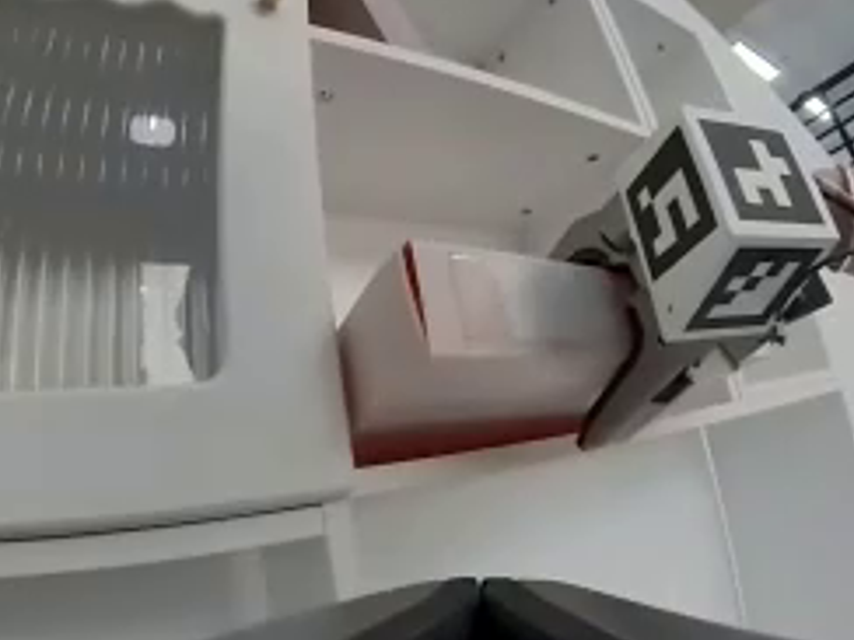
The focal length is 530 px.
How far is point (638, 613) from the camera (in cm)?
8.8
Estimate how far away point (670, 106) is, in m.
0.815
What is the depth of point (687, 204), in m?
0.206
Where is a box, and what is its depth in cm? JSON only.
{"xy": [470, 351], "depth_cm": 23.7}
